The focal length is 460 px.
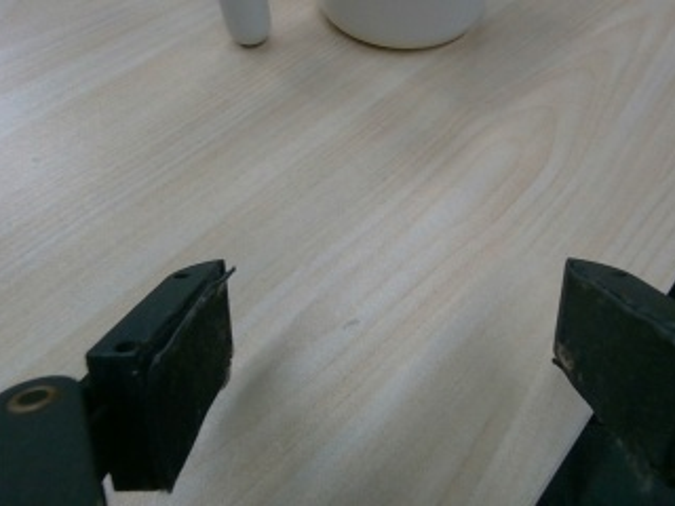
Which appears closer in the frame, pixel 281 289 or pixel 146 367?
pixel 146 367

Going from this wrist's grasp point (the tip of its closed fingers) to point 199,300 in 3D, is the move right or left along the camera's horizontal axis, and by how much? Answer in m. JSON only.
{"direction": "left", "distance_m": 0.039}

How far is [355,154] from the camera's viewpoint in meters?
0.153

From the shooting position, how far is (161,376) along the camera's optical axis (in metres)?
0.067

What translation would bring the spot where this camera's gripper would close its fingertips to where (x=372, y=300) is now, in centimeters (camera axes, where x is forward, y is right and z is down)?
(1.3, -0.5, 0.5)

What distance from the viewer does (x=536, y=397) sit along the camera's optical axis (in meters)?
0.111

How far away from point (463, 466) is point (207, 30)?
0.184 meters

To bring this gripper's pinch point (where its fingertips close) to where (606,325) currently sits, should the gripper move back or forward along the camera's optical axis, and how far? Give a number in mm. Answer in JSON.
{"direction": "back", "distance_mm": 36}

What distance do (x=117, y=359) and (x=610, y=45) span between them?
209mm

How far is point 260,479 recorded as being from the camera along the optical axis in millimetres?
104

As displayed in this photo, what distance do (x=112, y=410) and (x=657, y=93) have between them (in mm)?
200

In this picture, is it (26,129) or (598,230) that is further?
(26,129)

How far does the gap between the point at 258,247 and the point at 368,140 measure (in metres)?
0.054

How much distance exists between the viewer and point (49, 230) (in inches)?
5.51

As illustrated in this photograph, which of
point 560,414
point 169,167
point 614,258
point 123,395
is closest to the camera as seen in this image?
point 123,395

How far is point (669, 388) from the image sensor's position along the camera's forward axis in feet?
0.209

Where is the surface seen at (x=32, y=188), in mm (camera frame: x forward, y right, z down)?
(148, -96, -20)

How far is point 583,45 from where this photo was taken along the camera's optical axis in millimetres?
181

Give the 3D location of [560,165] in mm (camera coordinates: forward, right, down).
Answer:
(149, 74, -29)

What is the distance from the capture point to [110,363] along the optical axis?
6.3 cm

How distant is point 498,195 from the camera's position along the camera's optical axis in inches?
5.63

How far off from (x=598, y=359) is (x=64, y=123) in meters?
0.177

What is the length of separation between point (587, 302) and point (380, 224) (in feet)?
0.221

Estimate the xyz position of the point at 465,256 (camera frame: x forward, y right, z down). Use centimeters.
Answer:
(13.2, 3.7, 0.1)

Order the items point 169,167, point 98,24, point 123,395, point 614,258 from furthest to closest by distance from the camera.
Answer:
point 98,24, point 169,167, point 614,258, point 123,395

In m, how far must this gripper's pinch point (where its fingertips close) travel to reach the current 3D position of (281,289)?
0.034
